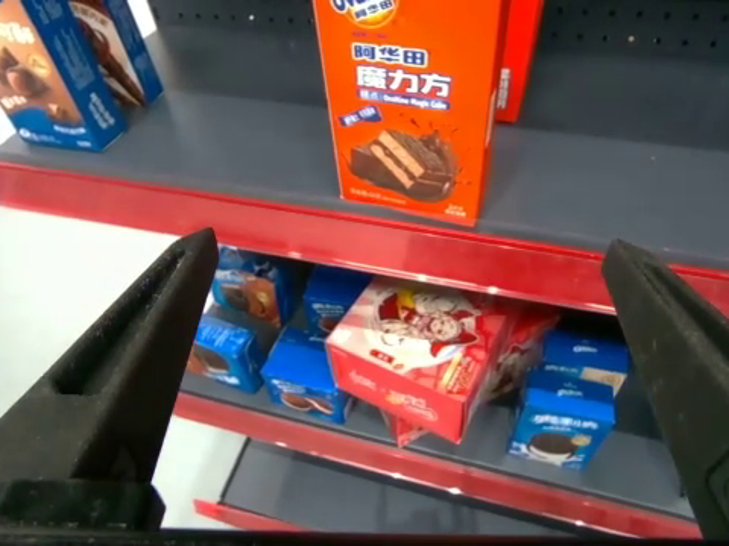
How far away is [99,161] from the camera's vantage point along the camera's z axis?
436 millimetres

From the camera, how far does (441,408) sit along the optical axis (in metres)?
0.475

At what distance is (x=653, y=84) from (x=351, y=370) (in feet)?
1.322

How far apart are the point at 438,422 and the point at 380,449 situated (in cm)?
20.4

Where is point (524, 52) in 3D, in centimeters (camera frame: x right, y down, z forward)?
(12.4, -17.0, 38.3)

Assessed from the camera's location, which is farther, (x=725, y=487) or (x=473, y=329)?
(x=473, y=329)

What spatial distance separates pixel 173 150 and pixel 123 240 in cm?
160.5

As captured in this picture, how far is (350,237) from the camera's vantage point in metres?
0.362

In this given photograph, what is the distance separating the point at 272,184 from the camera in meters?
0.384

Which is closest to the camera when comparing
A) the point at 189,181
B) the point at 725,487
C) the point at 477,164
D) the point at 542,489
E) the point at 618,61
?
the point at 725,487

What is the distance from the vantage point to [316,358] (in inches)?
26.52

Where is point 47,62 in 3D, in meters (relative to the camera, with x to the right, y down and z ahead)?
(-0.245, -0.163, 0.387)

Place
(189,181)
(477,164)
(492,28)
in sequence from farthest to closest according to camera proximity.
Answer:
(189,181), (477,164), (492,28)

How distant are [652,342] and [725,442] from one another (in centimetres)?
2.7

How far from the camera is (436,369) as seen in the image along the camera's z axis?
0.476 metres

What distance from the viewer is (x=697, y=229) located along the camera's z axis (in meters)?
0.327

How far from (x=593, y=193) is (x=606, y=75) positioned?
0.192 metres

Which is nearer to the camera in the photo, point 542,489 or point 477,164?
point 477,164

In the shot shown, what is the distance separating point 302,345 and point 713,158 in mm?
512

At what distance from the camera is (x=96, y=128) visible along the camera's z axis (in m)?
0.436

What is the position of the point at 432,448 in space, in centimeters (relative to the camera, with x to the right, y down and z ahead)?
(9.0, 23.3, 65.2)

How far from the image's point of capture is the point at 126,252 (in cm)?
180.3

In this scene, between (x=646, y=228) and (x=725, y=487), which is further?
(x=646, y=228)
